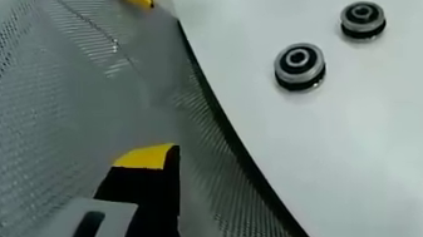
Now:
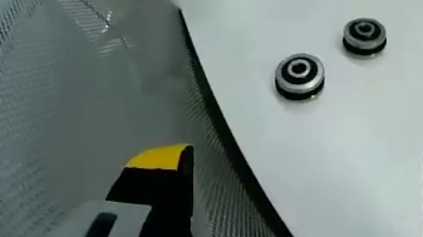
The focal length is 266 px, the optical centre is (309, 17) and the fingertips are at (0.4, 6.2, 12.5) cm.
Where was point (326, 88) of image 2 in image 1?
[328, 75]
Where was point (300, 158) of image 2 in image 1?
[306, 149]
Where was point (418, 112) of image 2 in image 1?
out of view
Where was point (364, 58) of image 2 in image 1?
[364, 41]
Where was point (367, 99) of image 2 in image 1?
[370, 82]
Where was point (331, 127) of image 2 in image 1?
[335, 115]
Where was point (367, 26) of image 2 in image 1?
[364, 10]
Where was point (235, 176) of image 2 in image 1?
[247, 182]
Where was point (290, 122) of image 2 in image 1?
[292, 112]
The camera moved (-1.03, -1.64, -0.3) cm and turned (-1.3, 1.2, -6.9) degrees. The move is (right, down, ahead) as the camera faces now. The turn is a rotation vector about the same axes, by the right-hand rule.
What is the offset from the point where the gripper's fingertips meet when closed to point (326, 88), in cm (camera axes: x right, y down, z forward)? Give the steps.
Same point in image 1: (328, 75)
Lens distortion: small
Without the rotation = (328, 75) rotated by (1.3, -1.2, 6.9) degrees = (316, 70)
Parallax in y = 70 - 88 = -18 px
Pixels from centre = 70 - 17 = 53 px
Depth = (focal length × move down - pixels from centre × move ahead) / parallax = (266 × (-1.64) - 53 × (-0.3)) / (-18) = (-436.24 - (-15.9)) / (-18) = -420.34 / (-18) = 23.4 cm
Right of the camera ≈ 1.6 cm
Down from the camera ≈ 6.4 cm
Offset = (right, down, depth) - fingertips = (1.6, 6.4, 23.4) - (0.4, 6.2, 12.5) = (1.2, 0.2, 10.9) cm
Between the fingers? no
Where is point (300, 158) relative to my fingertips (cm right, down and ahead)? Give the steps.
Same point in image 1: (306, 149)
Lens distortion: too large to triangulate
Depth ≈ 17.7 cm
Right of the camera ≈ -0.6 cm
Down from the camera ≈ 10.5 cm
Offset = (right, down, depth) - fingertips = (-0.6, 10.5, 17.7) - (0.4, 6.2, 12.5) = (-1.0, 4.3, 5.2) cm
Between the fingers? no
